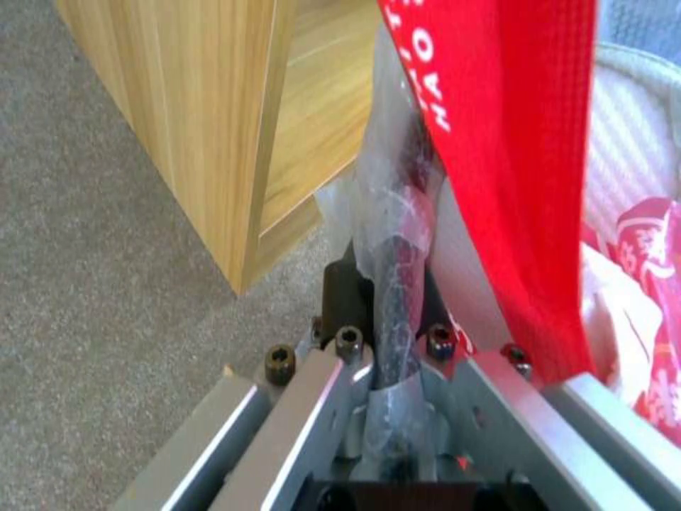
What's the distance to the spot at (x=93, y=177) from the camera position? 38.7 centimetres.
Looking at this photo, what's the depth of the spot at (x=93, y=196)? The depth is 38.0 centimetres.
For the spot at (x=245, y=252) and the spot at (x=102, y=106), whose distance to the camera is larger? It would be the spot at (x=102, y=106).
